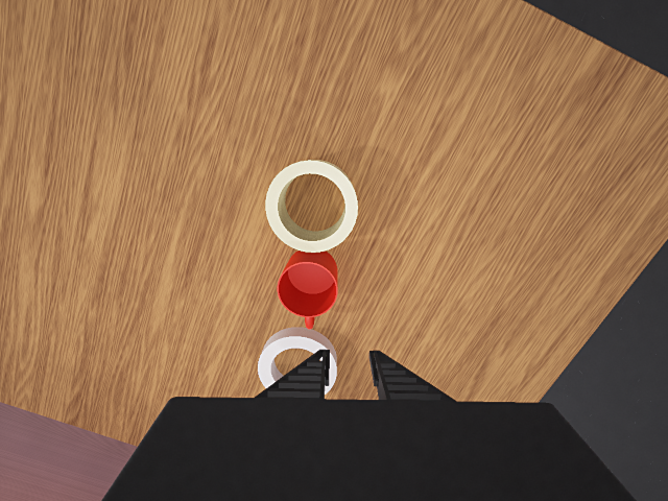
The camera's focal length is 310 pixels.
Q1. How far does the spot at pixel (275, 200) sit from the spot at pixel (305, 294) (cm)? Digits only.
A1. 14.2

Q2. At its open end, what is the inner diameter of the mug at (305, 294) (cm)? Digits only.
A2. 6.7

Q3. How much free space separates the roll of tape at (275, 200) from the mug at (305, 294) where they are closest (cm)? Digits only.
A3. 0.7

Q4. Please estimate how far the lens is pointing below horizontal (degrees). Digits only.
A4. 72

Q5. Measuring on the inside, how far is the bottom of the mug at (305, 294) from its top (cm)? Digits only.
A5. 5.9

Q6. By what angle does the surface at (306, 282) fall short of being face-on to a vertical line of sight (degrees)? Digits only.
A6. 0

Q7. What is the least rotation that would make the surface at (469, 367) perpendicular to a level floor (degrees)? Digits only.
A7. 90

